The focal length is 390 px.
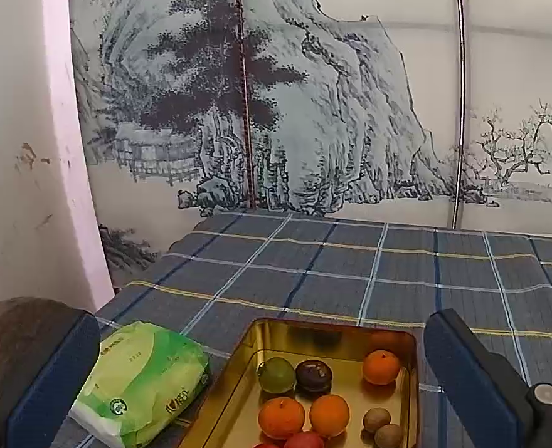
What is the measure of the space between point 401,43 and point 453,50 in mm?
118

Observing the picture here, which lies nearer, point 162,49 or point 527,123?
point 527,123

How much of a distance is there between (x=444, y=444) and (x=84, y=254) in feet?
3.754

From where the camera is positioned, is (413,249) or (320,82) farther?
(320,82)

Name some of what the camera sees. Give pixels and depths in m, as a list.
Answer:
- gold-lined red tin tray (214, 439): 0.313 m
- green fruit (275, 375): 0.359 m
- painted screen (327, 26): 0.752 m
- green tissue pack (139, 386): 0.311 m
- round stool (14, 339): 0.761 m

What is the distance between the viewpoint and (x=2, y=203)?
2.681 ft

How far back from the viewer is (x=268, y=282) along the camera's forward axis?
0.586m

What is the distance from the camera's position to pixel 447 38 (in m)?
0.713

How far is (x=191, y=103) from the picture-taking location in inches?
34.51

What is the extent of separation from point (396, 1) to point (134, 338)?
795mm

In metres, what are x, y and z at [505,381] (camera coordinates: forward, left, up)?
(0.073, -0.053, -0.037)

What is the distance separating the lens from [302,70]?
0.801 meters

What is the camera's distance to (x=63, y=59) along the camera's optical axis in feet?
2.909

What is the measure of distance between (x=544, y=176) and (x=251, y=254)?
69.6 centimetres

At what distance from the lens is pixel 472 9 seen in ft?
2.202

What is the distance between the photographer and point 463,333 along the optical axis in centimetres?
9.3

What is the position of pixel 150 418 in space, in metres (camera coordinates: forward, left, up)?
(0.296, 0.107, -0.172)

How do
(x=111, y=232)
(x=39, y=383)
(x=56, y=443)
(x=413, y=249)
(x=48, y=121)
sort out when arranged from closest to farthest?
(x=39, y=383), (x=56, y=443), (x=413, y=249), (x=48, y=121), (x=111, y=232)
